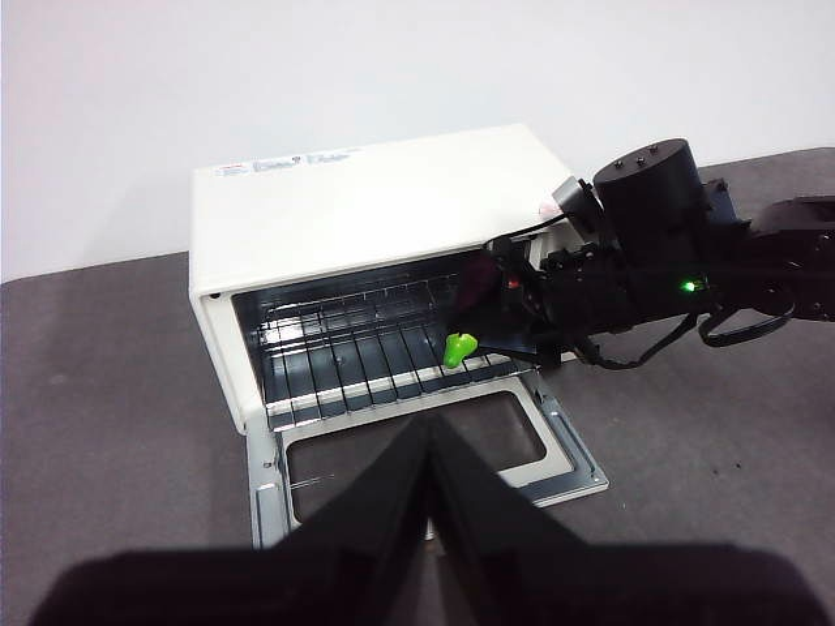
Question: Relative to the hand, does the cap at (457, 347) fall on the left or right?
Answer: right

Question: How far in the gripper's pointing direction does the cap at (457, 347) lie beyond the fingertips? Answer in centimeters. A rough figure will do.
Answer: ~37 cm

